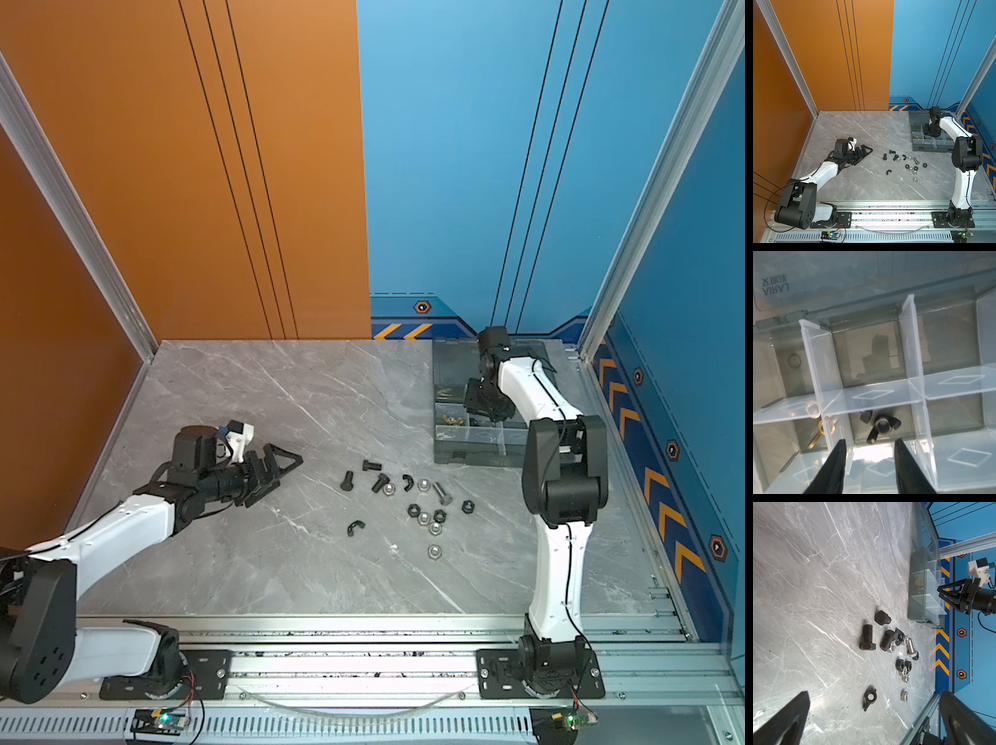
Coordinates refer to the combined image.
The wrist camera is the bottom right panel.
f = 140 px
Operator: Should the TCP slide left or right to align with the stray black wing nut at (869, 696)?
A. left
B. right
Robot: A
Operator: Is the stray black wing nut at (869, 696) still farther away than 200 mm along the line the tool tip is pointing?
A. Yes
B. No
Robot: B
